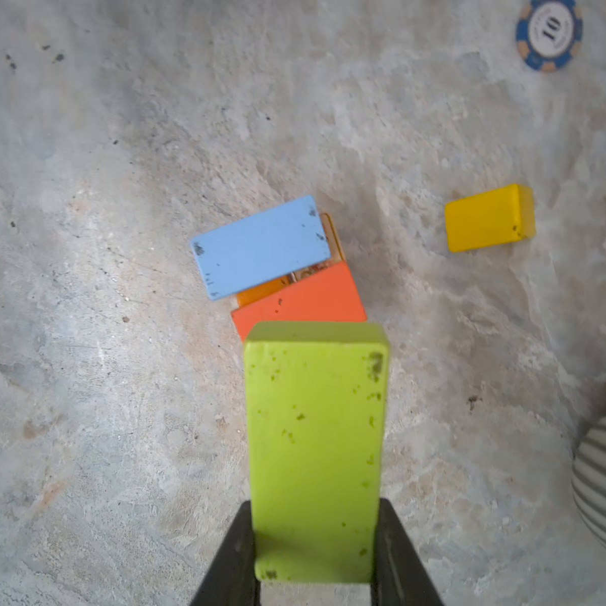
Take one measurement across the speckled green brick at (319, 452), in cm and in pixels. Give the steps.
Real size ≈ 2.9 cm
Endpoints: (249, 451), (381, 453)
Size in the image = √((381 − 249)² + (453 − 451)²) = 132 px
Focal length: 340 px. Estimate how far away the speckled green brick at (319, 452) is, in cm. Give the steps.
Depth = focal length × real size ÷ size in the image = 340 × 2.9 ÷ 132 = 7.5 cm
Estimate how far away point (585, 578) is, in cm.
26.3
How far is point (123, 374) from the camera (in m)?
0.222
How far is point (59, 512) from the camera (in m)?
0.232
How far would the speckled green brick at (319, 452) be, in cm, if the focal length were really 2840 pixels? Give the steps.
Depth = focal length × real size ÷ size in the image = 2840 × 2.9 ÷ 132 = 62.4 cm
